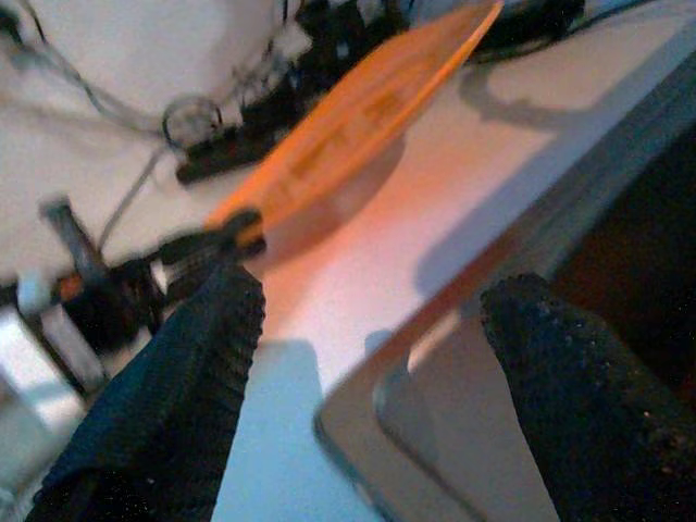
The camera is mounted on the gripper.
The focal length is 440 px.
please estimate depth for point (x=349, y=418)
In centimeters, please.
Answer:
Point (x=349, y=418) is at a depth of 18.8 centimeters.
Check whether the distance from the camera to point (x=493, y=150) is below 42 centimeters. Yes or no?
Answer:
Yes
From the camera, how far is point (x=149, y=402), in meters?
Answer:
The estimated depth of point (x=149, y=402) from the camera is 0.060 meters.
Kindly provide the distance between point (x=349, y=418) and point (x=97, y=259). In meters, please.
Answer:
In the real scene, point (x=349, y=418) and point (x=97, y=259) are separated by 0.145 meters, point to point.
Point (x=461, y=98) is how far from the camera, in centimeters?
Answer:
The distance from the camera to point (x=461, y=98) is 44.2 centimeters.
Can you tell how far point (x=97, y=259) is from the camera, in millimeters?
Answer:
From the viewpoint of this photo, point (x=97, y=259) is 215 millimeters away.
